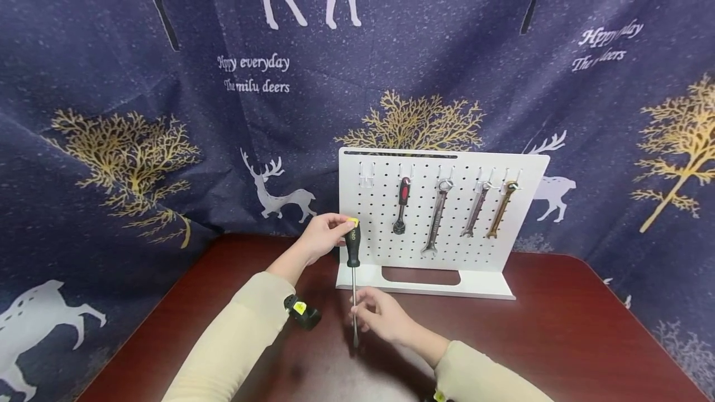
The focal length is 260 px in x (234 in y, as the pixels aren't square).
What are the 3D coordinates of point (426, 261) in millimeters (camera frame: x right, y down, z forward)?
(164, 162, 635)

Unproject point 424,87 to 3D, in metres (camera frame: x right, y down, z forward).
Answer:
(0.109, -0.213, 0.439)

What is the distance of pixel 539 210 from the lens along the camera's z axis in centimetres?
63.5

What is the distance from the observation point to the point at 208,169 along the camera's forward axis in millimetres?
582

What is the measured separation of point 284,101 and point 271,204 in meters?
0.269

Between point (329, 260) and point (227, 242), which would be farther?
point (227, 242)

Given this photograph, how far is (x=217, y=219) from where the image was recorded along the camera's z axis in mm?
659

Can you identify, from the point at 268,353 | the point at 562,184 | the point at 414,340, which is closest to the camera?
the point at 414,340

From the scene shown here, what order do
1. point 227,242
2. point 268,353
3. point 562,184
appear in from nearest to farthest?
point 268,353 → point 562,184 → point 227,242

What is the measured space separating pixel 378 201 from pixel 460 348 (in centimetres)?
32.0

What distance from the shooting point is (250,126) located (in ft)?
1.625

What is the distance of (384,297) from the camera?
433mm

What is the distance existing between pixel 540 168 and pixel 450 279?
0.327m

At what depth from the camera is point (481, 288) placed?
595mm

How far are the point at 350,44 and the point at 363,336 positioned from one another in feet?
1.846

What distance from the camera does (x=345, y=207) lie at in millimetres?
577

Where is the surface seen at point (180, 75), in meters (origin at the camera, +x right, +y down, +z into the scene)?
(-0.336, -0.264, 0.492)

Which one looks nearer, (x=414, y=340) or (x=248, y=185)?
(x=414, y=340)

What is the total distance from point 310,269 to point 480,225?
0.408 meters

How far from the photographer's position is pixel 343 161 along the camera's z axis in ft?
1.718

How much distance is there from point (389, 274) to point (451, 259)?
0.155 meters

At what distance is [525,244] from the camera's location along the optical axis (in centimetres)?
69.5

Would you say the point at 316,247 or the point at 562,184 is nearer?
the point at 316,247
